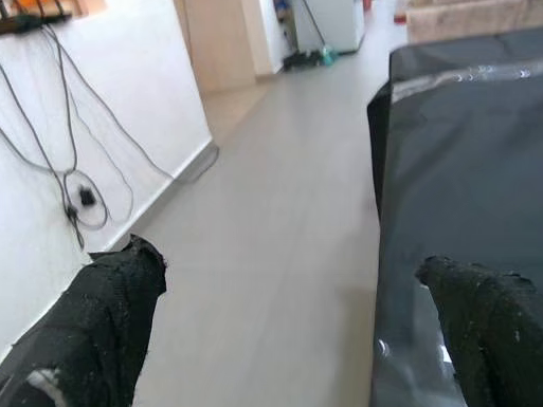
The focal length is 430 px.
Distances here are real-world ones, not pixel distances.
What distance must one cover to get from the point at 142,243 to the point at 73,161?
1428 mm

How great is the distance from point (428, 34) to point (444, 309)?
104.2cm

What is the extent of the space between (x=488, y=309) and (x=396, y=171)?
11.18 inches

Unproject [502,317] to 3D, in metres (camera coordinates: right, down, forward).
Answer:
(0.039, 0.019, 0.073)

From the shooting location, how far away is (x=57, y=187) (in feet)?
4.359

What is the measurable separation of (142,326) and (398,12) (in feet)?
3.735

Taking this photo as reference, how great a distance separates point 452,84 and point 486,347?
1.527 ft

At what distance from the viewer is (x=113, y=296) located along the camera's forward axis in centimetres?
7.4

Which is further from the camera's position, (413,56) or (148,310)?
(413,56)

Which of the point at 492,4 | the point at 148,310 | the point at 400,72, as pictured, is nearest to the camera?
the point at 148,310

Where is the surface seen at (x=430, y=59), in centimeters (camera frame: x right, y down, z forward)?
(22.2, -20.1, 60.6)

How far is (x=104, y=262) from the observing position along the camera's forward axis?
0.280 feet

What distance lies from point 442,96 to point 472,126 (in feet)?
0.269

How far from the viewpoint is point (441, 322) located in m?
0.097

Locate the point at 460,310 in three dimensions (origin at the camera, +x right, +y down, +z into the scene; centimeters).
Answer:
(3.8, 2.2, 8.7)

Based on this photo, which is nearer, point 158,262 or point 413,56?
point 158,262

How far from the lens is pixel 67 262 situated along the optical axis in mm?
1367

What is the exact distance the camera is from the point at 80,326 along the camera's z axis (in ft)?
0.214

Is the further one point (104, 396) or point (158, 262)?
point (158, 262)

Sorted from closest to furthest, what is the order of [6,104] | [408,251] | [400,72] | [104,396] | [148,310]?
[104,396]
[148,310]
[408,251]
[400,72]
[6,104]

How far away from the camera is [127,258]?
0.087m

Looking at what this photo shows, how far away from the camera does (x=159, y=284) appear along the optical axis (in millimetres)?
100

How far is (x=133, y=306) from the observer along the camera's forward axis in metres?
0.083
